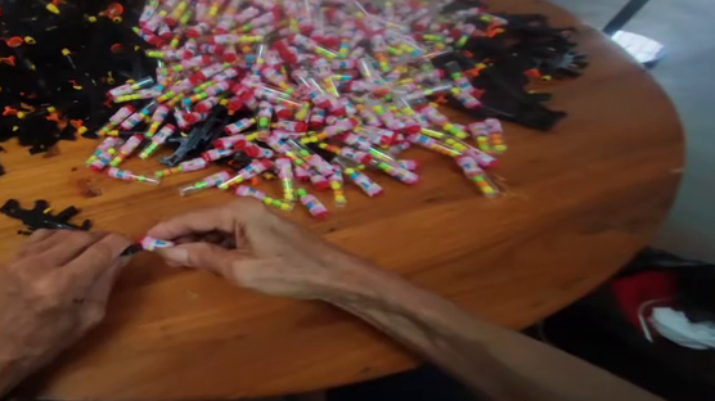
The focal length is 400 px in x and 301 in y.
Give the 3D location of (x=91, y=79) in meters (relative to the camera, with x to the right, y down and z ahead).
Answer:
(-0.262, -0.169, 0.348)

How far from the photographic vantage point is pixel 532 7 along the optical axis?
0.765 m

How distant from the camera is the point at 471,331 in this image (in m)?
0.280

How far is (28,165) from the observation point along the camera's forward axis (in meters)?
0.327

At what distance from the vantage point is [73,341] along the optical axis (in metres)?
0.219

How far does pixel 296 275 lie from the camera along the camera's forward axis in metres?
0.259

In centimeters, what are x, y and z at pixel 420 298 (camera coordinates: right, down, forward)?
(2.7, 7.1, 28.3)

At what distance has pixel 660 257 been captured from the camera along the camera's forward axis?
3.722ft

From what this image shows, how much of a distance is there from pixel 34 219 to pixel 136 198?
9.8 centimetres

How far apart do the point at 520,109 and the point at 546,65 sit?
13.1 centimetres

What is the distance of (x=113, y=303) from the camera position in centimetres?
27.8

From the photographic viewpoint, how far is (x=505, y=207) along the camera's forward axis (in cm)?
44.1

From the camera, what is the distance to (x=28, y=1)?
0.916 feet

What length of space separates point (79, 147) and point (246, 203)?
245 millimetres

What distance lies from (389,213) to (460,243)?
0.180 ft

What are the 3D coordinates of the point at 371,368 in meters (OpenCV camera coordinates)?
(0.001, 0.139, 0.311)
